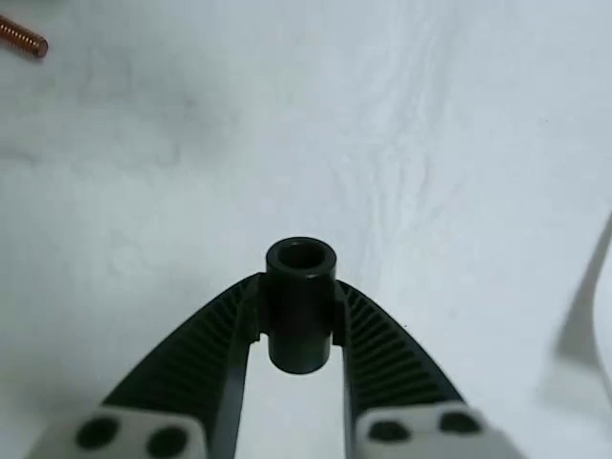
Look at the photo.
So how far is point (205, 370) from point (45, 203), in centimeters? 16.1cm
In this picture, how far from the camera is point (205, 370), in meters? 0.093m
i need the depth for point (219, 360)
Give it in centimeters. 9.6cm
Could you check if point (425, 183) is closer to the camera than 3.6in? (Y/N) N
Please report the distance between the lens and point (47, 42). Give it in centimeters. 18.7cm
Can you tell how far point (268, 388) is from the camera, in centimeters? 23.9cm
